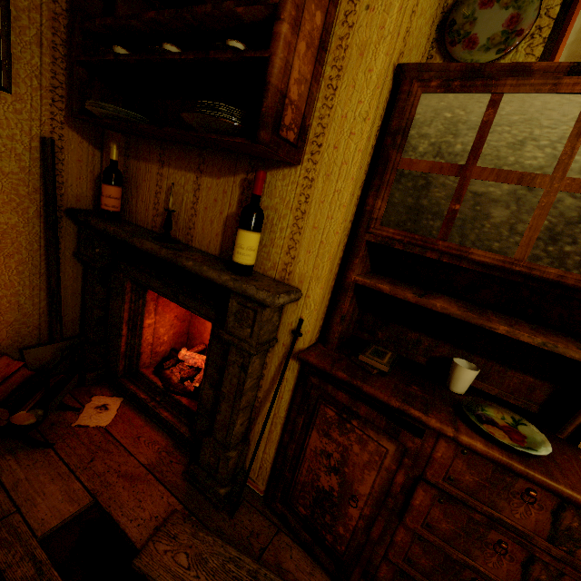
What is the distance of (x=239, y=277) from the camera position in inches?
51.9

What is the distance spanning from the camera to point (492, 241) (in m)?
1.04

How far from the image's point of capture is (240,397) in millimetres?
1461

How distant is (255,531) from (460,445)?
1112 mm

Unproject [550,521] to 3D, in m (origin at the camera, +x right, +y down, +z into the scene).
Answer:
(0.88, 0.78, 0.98)

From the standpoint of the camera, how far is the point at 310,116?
1235 millimetres

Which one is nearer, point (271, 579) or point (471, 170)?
point (471, 170)

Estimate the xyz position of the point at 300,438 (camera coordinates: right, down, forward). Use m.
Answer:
(0.05, 0.73, 1.44)

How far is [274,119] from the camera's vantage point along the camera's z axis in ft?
3.47

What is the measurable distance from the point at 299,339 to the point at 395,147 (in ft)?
3.07

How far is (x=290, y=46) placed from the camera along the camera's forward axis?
3.29 feet

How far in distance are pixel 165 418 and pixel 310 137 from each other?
1889mm

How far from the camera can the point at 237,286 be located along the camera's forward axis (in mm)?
1267

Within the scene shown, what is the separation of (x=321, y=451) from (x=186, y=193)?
1536 mm

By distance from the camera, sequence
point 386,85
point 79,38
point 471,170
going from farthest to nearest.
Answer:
point 79,38, point 386,85, point 471,170

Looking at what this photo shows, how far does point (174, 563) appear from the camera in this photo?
1242mm

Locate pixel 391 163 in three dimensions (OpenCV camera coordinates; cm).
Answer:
(42, -53, 121)

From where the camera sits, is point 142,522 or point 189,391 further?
point 189,391

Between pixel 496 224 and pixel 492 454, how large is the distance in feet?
2.64

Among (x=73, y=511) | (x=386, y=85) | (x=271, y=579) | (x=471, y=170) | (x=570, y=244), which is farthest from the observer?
(x=73, y=511)

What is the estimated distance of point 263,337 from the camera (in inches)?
53.7

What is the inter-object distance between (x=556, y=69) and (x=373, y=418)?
1.33m

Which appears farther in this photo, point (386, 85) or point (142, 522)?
point (142, 522)
